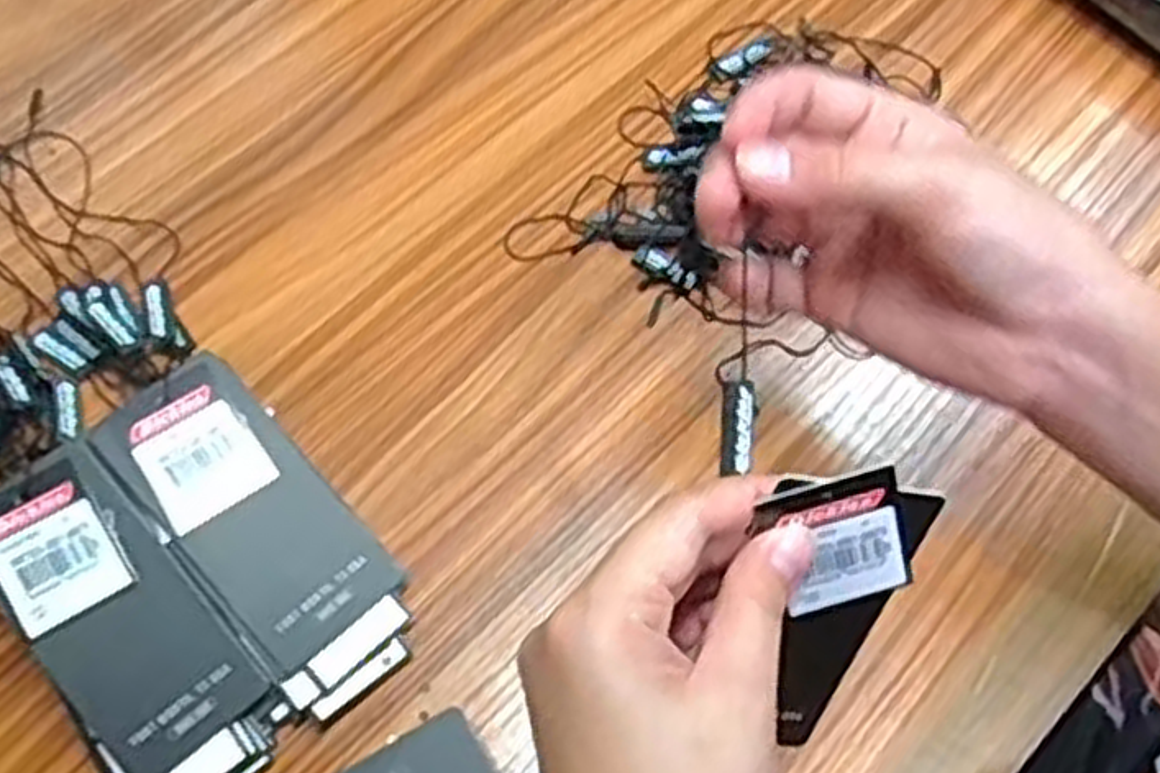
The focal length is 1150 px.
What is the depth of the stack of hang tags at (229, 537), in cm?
39.8
